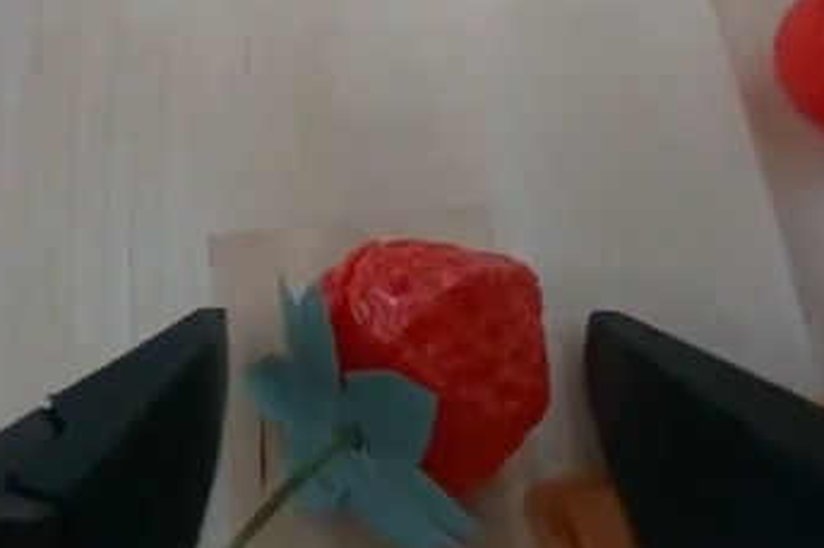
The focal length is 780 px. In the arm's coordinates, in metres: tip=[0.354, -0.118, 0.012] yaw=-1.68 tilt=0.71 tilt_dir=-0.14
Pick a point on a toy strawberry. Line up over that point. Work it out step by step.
Toy strawberry: at (440, 356)
Spot straight below the gripper: (410, 343)
Gap right in the picture ~ 0.002 m
Gap up in the picture ~ -0.005 m
Picture right, in the arm's axes = (cos(yaw), sin(yaw)) = (cos(-1.68), sin(-1.68)) = (-0.109, -0.994)
Picture up, in the arm's axes = (-sin(yaw), cos(yaw)) = (0.994, -0.109)
Move = gap right * picture right + gap up * picture up = 0.002 * (-0.109, -0.994) + (-0.005) * (0.994, -0.109) = (-0.005, -0.001) m
Goal = tip + move = (0.354, -0.118) + (-0.005, -0.001) = (0.349, -0.119) m
Length of the move = sqrt((-0.005)**2 + (-0.001)**2) = 0.005 m
Lined up before moving (within 0.02 m)? 0.005 < 0.02, so yes
